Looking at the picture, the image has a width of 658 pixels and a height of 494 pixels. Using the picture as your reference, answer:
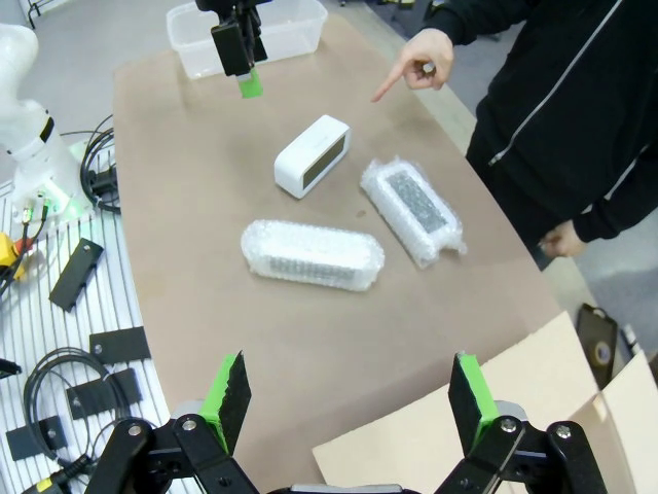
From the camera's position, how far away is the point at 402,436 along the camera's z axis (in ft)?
1.06

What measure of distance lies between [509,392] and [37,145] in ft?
2.82

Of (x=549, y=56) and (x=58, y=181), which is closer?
(x=549, y=56)

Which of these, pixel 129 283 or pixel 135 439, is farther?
pixel 129 283

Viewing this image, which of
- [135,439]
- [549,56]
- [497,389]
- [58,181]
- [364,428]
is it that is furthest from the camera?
[58,181]

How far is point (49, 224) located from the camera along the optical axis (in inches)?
25.75

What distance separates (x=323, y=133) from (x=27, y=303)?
68.4 centimetres

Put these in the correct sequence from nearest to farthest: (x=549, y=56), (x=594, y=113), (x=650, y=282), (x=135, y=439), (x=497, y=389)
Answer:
(x=135, y=439) < (x=497, y=389) < (x=594, y=113) < (x=549, y=56) < (x=650, y=282)

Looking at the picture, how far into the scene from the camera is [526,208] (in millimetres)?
683

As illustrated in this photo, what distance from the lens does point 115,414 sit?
1.705 ft

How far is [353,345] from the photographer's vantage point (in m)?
0.48

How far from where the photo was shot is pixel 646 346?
1403 mm

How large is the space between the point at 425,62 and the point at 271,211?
0.34 meters

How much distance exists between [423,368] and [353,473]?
20.3 centimetres

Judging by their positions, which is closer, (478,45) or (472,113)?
(472,113)

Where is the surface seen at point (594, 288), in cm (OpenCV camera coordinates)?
(131.1, 16.6, 151.4)

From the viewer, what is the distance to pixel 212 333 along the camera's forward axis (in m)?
0.47

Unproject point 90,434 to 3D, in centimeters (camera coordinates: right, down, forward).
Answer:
(-41.3, 31.1, 50.2)

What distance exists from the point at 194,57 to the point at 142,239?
1.219 ft

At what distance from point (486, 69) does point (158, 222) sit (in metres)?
2.52

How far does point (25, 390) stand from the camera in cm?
48.7

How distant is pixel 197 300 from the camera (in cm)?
49.1

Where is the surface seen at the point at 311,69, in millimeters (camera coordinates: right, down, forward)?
(-38, -389, 719)
